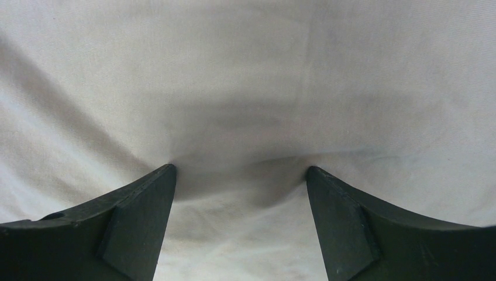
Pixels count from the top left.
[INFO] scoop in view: no
[INFO] the cloth near (245,88) left/right from fingers: right 0.003 metres
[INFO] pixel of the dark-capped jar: not in the image
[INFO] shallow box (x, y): shallow box not found
